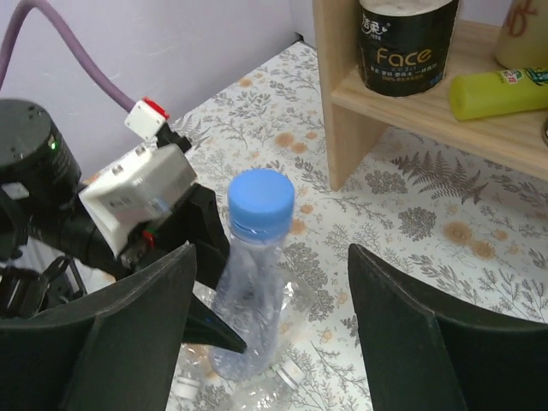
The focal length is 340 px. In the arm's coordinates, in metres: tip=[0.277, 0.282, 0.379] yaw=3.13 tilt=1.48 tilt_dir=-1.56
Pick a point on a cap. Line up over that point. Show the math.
Cap: at (261, 193)
Where the gripper would land: (327, 377)
Gap right in the picture ≈ -0.002 m
Gap up in the picture ≈ 0.027 m
Picture right, in the arm's axes = (cos(yaw), sin(yaw)) = (cos(3.13), sin(3.13)) = (-1.000, 0.012)
Picture up, in the arm's axes = (-sin(yaw), cos(yaw)) = (-0.012, -1.000)
Move = gap right · picture right + gap up · picture up = -0.002 · (-1.000, 0.012) + 0.027 · (-0.012, -1.000) = (0.002, -0.027) m
Target = tip + move = (0.277, 0.282) + (0.002, -0.027) = (0.279, 0.255) m
Length of the move = √(0.002² + (-0.027)²) = 0.027 m
Lined up before the move (within 0.02 m)? 0.027 ≥ 0.02, so no
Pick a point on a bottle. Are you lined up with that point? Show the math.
Bottle: at (248, 300)
Where the gripper would land: (327, 377)
Gap right in the picture ≈ -0.031 m
Gap up in the picture ≈ 0.008 m
Picture right, in the arm's axes = (cos(yaw), sin(yaw)) = (cos(3.13), sin(3.13)) = (-1.000, 0.012)
Picture up, in the arm's axes = (-sin(yaw), cos(yaw)) = (-0.012, -1.000)
Move = gap right · picture right + gap up · picture up = -0.031 · (-1.000, 0.012) + 0.008 · (-0.012, -1.000) = (0.031, -0.008) m
Target = tip + move = (0.277, 0.282) + (0.031, -0.008) = (0.308, 0.274) m
Length of the move = √(0.031² + (-0.008)²) = 0.032 m
Lined up (within 0.02 m)? 0.032 ≥ 0.02, so no
